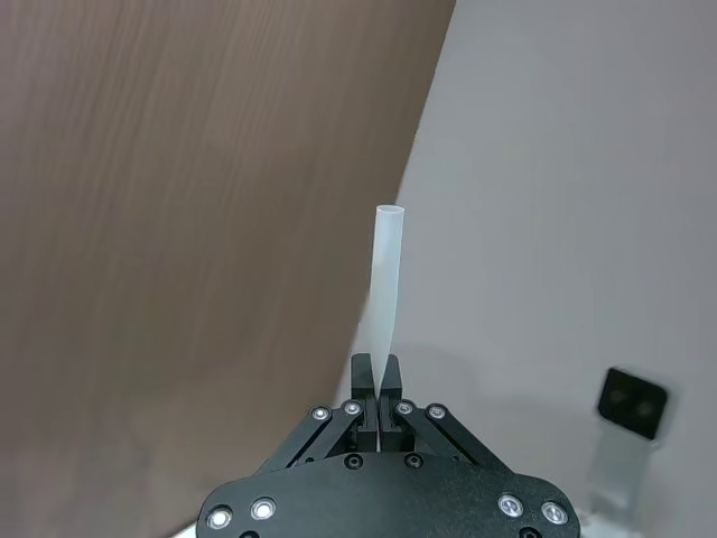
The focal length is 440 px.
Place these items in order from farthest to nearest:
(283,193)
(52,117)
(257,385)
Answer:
(257,385), (283,193), (52,117)

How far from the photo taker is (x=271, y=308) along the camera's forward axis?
0.565m

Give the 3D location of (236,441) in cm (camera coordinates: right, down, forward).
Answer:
(-16.0, 22.5, 58.4)

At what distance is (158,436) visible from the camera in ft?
1.454

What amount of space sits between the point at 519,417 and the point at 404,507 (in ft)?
2.308

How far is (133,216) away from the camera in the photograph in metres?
0.342

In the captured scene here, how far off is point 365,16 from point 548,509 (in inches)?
23.12

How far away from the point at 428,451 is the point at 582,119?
68.6 cm

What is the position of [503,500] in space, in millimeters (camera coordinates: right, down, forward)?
(35, 55, 104)

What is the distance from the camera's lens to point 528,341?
0.721 metres

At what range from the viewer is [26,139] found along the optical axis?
0.255 m

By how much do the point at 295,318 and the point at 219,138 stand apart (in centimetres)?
30.0

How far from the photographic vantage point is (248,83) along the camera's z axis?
1.346 ft

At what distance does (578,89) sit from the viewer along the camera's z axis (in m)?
0.671

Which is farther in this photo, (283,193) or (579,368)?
(579,368)

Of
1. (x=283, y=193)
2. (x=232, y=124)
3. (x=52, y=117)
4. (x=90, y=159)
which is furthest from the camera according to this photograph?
(x=283, y=193)

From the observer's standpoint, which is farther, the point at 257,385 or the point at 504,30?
the point at 504,30

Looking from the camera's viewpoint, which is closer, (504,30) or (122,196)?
(122,196)

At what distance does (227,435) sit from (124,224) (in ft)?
1.086

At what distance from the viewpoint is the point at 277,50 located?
16.94 inches

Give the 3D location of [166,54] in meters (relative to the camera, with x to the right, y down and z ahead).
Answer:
(-0.142, -0.162, 0.325)

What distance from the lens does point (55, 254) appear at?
295 millimetres
